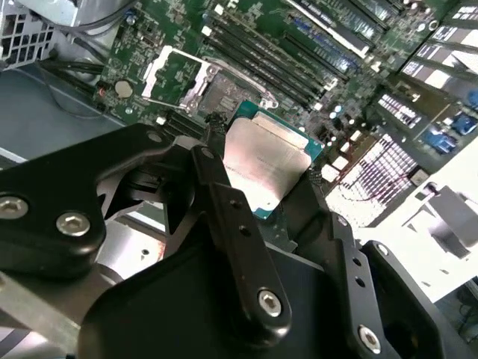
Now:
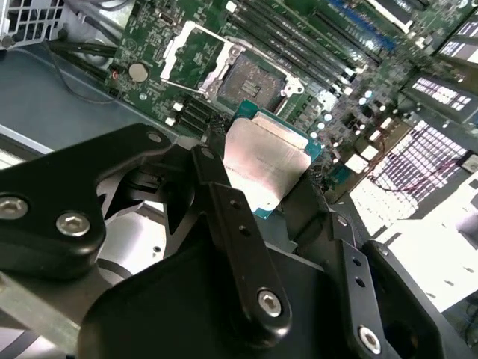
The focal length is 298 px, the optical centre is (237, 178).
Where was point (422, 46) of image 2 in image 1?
[377, 70]
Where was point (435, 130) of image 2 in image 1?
[396, 144]
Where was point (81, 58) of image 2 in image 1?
[71, 75]
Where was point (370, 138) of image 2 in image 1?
[341, 149]
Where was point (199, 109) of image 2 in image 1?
[182, 122]
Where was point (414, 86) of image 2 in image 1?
[379, 102]
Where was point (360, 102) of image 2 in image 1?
[330, 116]
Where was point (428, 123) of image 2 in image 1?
[391, 137]
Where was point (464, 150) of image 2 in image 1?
[415, 164]
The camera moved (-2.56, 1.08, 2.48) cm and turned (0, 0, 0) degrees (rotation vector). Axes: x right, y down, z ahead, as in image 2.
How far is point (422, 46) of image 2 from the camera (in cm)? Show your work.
Same point in image 1: (377, 70)
Lens distortion: small
Without the rotation = (377, 70) rotated by (0, 0, 0) degrees = (377, 70)
Disparity in x = 377 - 422 = -45 px
Pixels from centre = 377 - 237 = 140 px
Depth = (focal length × move right - pixels from centre × move ahead) / disparity = (298 × (-2.56) - 140 × 2.48) / (-45) = (-762.88 - 347.2) / (-45) = -1110.08 / (-45) = 24.7 cm
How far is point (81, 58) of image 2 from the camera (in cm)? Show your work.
Same point in image 1: (71, 75)
Lens distortion: small
Without the rotation = (71, 75) rotated by (0, 0, 0) degrees = (71, 75)
Disparity in y = 75 - 58 = 17 px
Pixels from centre = 75 - 178 = -103 px
Depth = (focal length × move down - pixels from centre × move ahead) / disparity = (298 × 1.08 - (-103) × 2.48) / 17 = (321.84 - (-255.44)) / 17 = 577.28 / 17 = 34.0 cm
